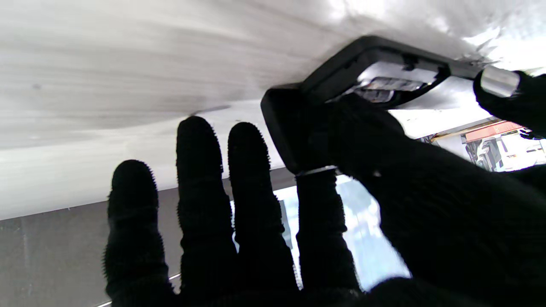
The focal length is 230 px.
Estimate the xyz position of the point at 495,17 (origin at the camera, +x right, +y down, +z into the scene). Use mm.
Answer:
(80, -49, 81)

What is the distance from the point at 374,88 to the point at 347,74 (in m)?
0.02

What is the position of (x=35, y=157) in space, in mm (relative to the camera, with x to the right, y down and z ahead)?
(-105, 1, 103)

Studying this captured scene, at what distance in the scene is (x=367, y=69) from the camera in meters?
0.07

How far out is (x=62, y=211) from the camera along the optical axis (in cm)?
32.7

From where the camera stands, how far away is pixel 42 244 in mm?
308

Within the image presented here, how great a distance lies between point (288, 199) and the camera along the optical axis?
60.9 cm

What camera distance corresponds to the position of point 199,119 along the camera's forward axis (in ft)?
0.31

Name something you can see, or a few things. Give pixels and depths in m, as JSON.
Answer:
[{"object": "small silver cylindrical battery", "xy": [497, 80], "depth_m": 0.101}, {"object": "remote", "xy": [362, 68], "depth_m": 0.075}]

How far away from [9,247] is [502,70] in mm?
500

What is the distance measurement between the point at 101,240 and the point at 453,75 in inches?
17.48

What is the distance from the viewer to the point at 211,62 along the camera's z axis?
66mm

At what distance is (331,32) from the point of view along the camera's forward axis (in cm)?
6.6

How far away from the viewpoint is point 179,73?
0.07 meters

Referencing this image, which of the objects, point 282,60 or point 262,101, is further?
point 262,101

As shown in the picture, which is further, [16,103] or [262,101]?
[262,101]

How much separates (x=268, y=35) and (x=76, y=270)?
423 mm

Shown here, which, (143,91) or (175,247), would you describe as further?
(175,247)
